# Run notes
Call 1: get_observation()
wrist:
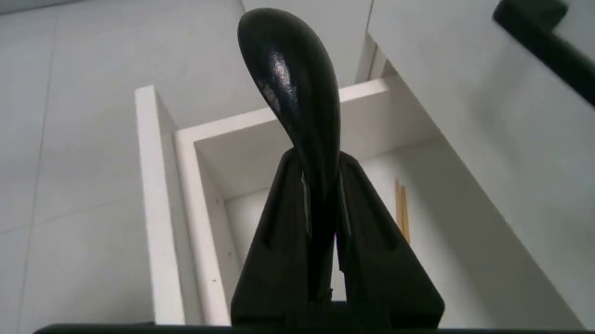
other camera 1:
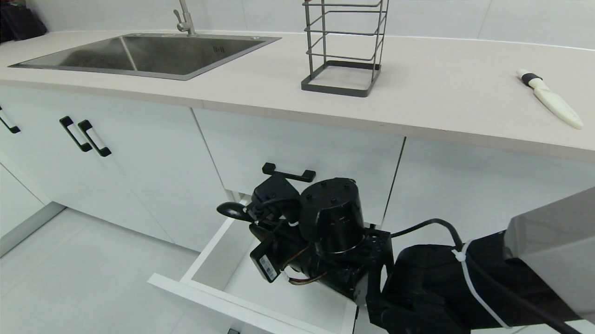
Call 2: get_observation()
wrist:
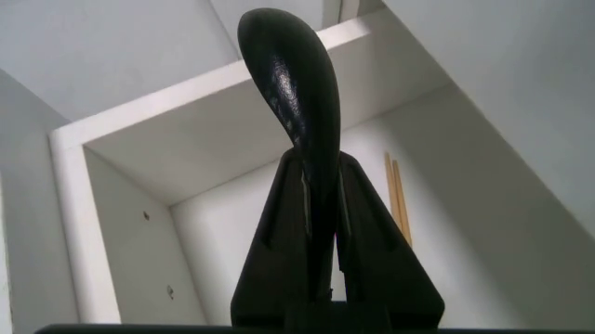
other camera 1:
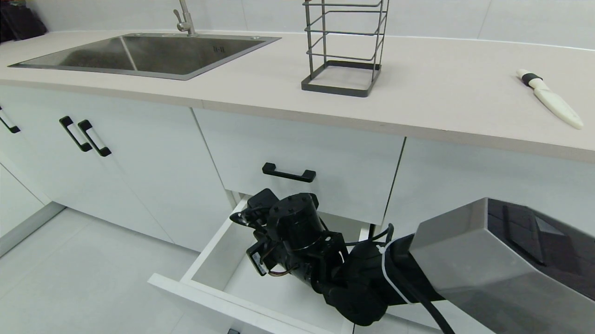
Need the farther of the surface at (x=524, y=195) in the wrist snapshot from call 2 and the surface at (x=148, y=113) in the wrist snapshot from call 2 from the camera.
the surface at (x=524, y=195) in the wrist snapshot from call 2

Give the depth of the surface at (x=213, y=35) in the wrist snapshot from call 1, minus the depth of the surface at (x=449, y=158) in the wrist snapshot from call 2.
84.6 cm

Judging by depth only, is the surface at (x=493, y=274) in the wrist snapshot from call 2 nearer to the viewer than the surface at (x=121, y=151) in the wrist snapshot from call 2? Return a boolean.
false

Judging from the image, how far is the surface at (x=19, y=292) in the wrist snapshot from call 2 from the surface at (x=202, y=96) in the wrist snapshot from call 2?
13.3 cm

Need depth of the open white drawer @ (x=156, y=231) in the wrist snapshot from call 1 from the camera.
22.3 cm

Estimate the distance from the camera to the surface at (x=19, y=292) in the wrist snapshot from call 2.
13.6 cm

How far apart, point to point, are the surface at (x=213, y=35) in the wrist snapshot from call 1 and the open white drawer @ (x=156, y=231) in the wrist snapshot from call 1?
113.3 cm

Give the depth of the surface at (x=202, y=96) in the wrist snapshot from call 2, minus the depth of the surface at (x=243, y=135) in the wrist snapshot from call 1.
-10.7 cm

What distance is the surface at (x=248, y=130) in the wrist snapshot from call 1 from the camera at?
29.5 cm

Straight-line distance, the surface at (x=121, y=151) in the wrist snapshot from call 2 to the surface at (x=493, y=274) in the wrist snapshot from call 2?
33.3 cm

